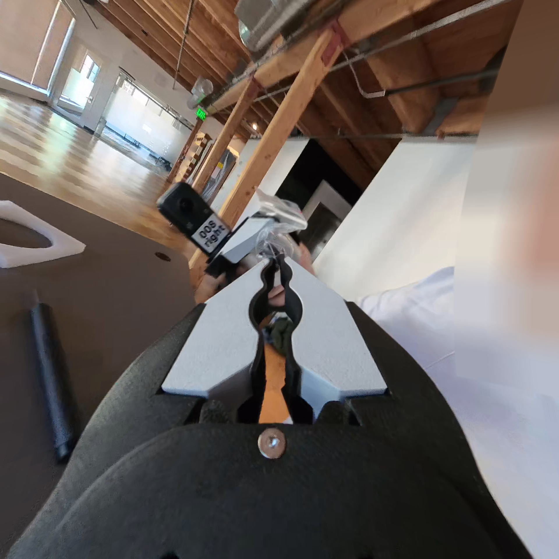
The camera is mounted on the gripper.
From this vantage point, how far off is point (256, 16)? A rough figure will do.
About 8 ft
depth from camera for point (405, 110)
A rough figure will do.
About 8 ft
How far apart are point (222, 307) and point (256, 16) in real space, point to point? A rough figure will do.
About 11 ft
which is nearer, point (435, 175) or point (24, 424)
Point (24, 424)
